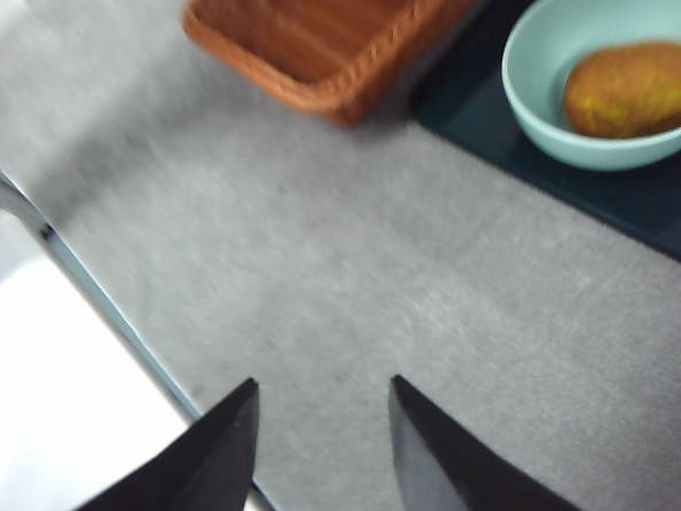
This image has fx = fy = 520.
Tell the distance of the fingers tips to the golden fruit @ [626, 89]. Round it.
=> Close to 26cm.
